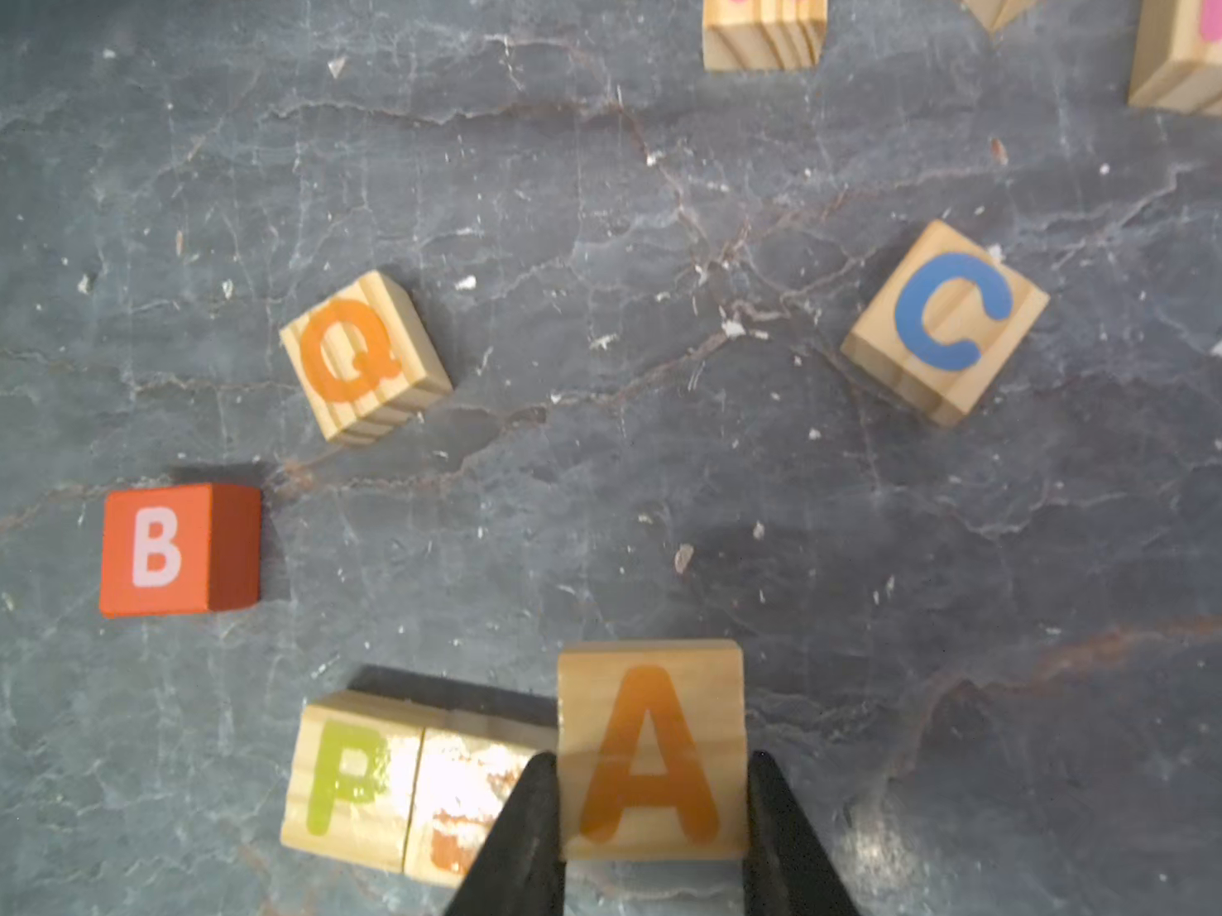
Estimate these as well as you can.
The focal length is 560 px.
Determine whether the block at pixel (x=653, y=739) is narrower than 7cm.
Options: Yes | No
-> Yes
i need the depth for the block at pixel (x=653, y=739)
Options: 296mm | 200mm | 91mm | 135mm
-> 91mm
